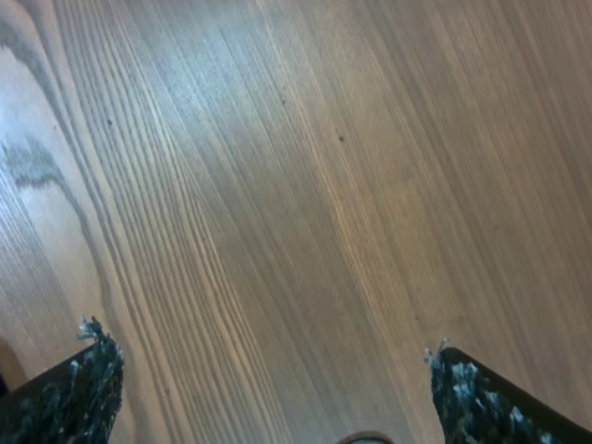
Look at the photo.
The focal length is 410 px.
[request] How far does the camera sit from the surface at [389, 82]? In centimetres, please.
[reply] 43.0cm.
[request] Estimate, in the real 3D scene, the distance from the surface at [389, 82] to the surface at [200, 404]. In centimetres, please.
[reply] 38.7cm.
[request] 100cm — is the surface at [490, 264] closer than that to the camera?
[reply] Yes.
